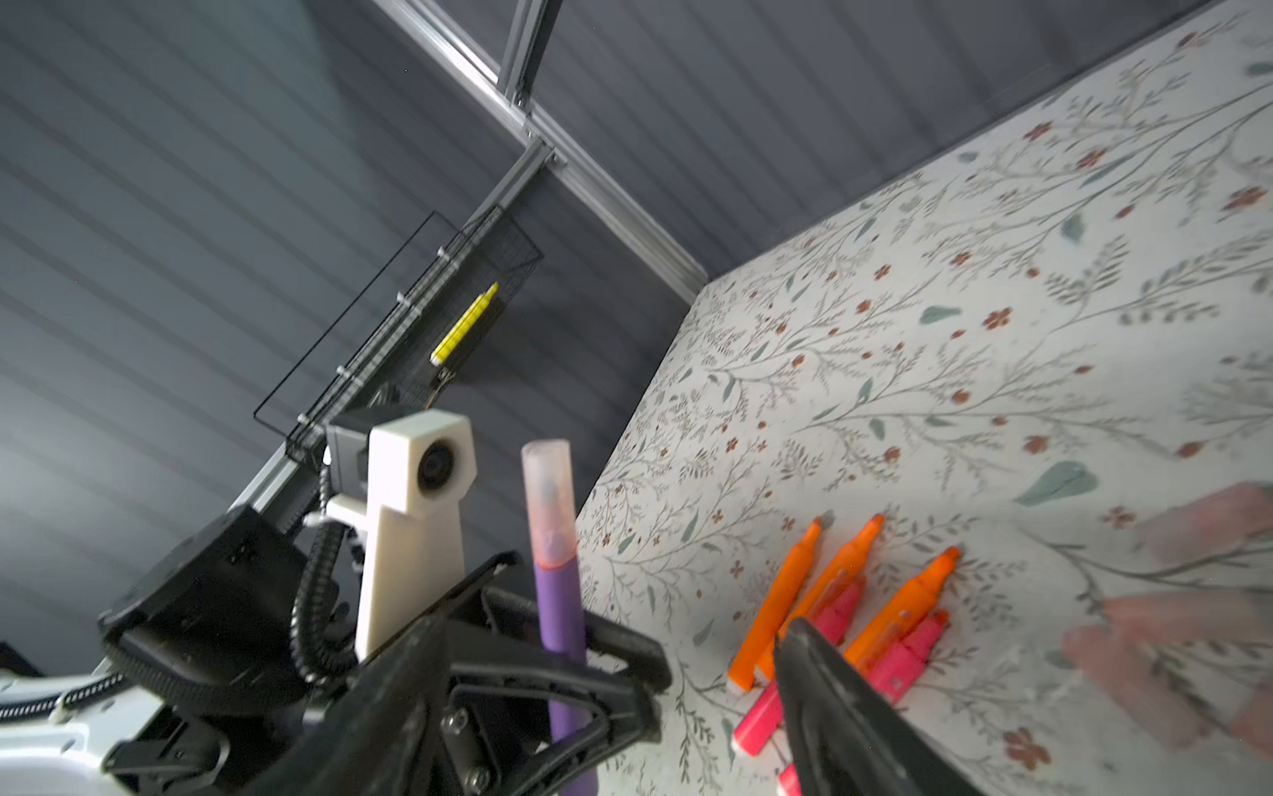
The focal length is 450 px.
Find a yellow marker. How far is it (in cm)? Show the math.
Pixel: (479, 305)
Edge pixels: (432, 363), (497, 283)
Size in pixels = sqrt((497 - 432)^2 + (363 - 283)^2) = 103 px
Physical size: about 12.5 cm
Depth = focal length * physical size / size in pixels = 450 * 12.5 / 103 = 54.6 cm
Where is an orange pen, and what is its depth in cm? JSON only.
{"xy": [797, 565], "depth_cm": 30.1}
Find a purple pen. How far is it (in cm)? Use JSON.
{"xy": [545, 457], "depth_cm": 13.6}
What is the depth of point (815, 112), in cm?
53.1
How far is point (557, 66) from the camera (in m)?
0.681
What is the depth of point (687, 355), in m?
0.711
